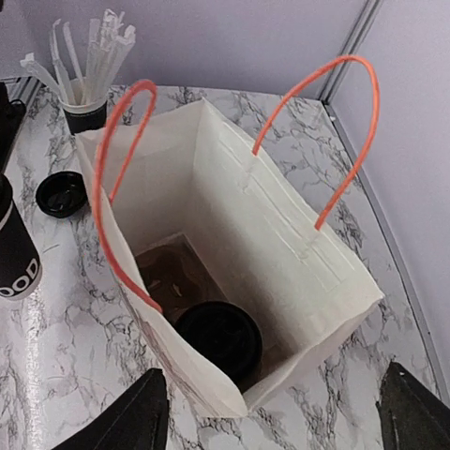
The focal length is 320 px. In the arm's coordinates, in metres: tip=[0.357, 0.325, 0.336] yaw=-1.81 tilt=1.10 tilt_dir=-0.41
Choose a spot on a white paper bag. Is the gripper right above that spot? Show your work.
White paper bag: at (197, 183)
Going straight down, the gripper lands at: (236, 398)
Error right in the image: about -0.028 m
Error up in the image: about 0.209 m
Image right, in the arm's axes = (cos(yaw), sin(yaw)) = (cos(-1.81), sin(-1.81)) = (-0.237, -0.972)
Image up, in the arm's axes = (-sin(yaw), cos(yaw)) = (0.972, -0.237)
Move = error right * image right + error up * image up = -0.028 * (-0.237, -0.972) + 0.209 * (0.972, -0.237) = (0.210, -0.022) m
Goal = tip + move = (0.357, 0.325) + (0.210, -0.022) = (0.567, 0.303) m
Length of the move = sqrt(0.210^2 + (-0.022)^2) = 0.211 m
Lined up (within 0.02 m)? 0.211 >= 0.02, so no
